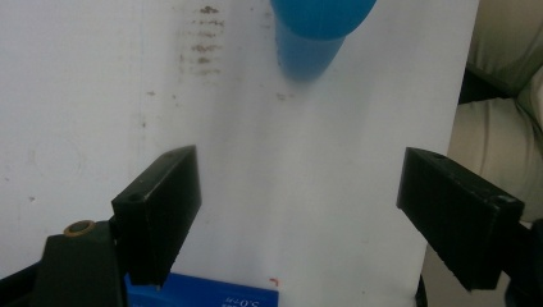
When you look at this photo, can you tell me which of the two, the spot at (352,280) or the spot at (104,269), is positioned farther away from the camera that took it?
the spot at (352,280)
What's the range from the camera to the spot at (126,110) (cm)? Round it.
27 centimeters
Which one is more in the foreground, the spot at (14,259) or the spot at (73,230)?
the spot at (73,230)
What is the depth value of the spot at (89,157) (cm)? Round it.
28 centimeters
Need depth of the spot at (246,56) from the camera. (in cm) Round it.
26 centimeters
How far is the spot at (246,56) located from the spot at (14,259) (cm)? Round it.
33 centimeters
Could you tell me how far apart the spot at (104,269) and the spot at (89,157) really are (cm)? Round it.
27 centimeters
